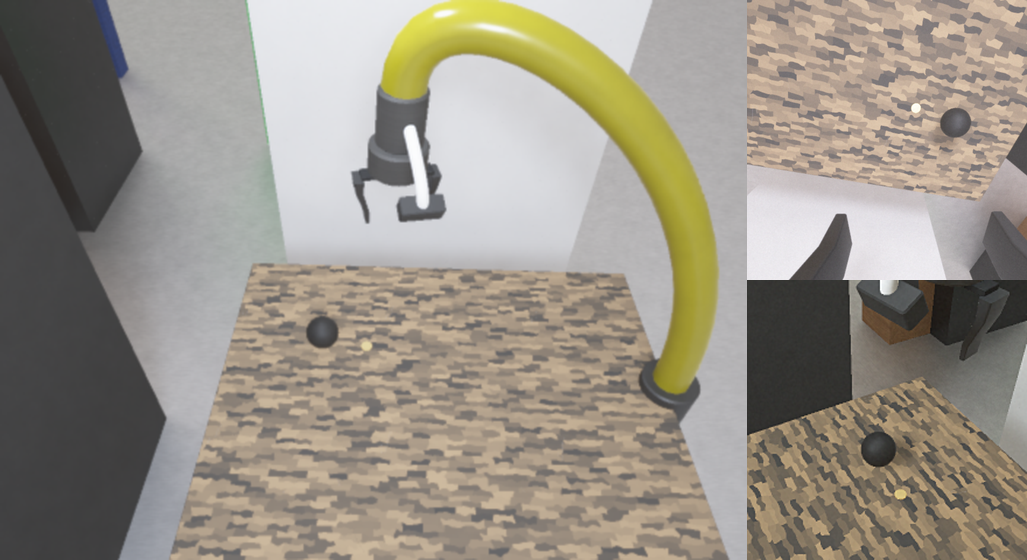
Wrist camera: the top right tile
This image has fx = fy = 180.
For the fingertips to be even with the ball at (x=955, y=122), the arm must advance 9.5 inches.
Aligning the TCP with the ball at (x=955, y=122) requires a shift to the right.
